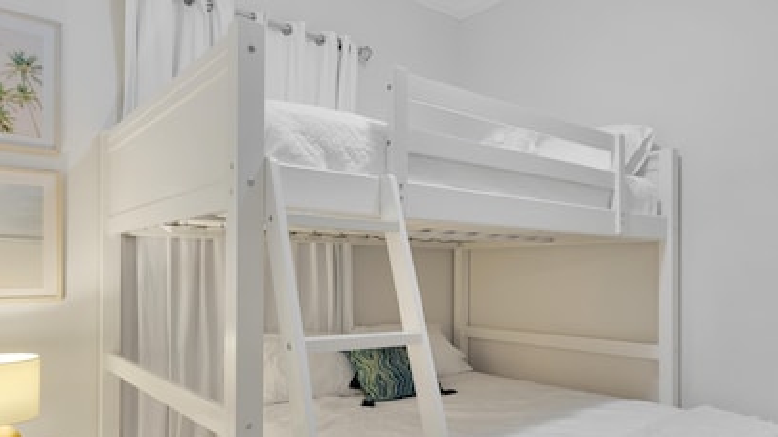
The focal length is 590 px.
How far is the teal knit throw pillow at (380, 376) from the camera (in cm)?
263.9
